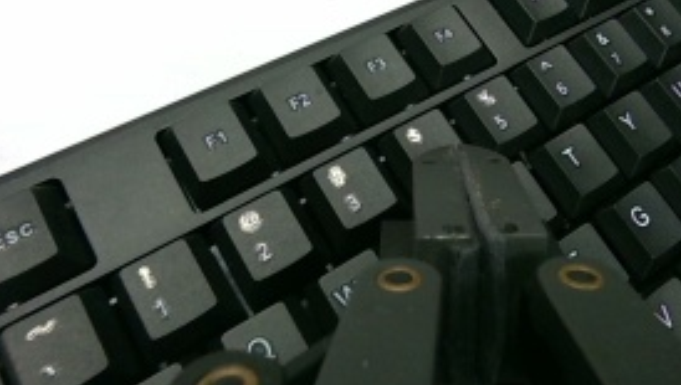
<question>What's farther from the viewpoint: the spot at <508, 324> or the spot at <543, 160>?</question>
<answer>spot at <543, 160></answer>
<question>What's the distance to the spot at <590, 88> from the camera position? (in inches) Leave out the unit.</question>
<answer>4.7</answer>
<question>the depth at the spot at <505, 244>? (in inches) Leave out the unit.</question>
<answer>2.9</answer>
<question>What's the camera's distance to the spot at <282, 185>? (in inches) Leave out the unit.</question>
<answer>4.4</answer>
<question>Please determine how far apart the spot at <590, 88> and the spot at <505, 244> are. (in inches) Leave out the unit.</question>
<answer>2.6</answer>
